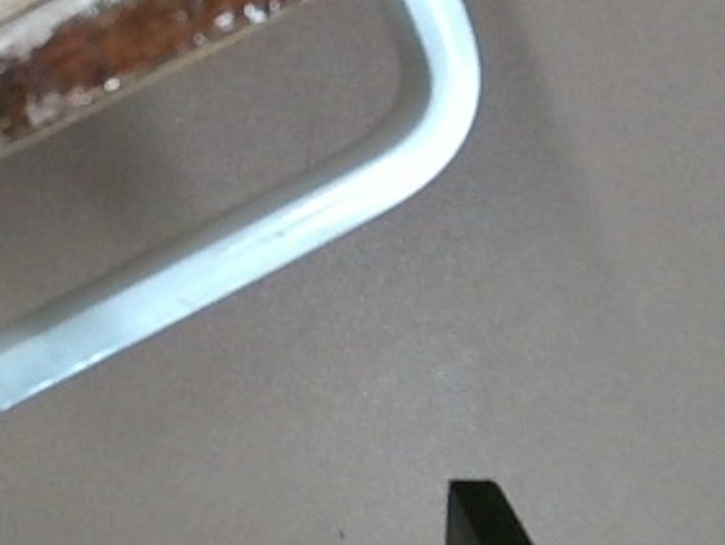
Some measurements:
Which lies at the greater depth: pixel [405, 250] or the white handle seen at [158, 289]?
pixel [405, 250]

How far is pixel [479, 192] from me, looking through this camera (millimeters)?
294 millimeters

Compute the norm of the vector from pixel [405, 250] to the white handle seen at [158, 289]. (Unit: millimeters)
173 millimeters

How far from pixel [347, 273] is pixel [146, 373] (millimeters)?
64 millimeters

Estimate the camera's range to pixel [75, 255]. (Unit: millimeters)
267 millimeters

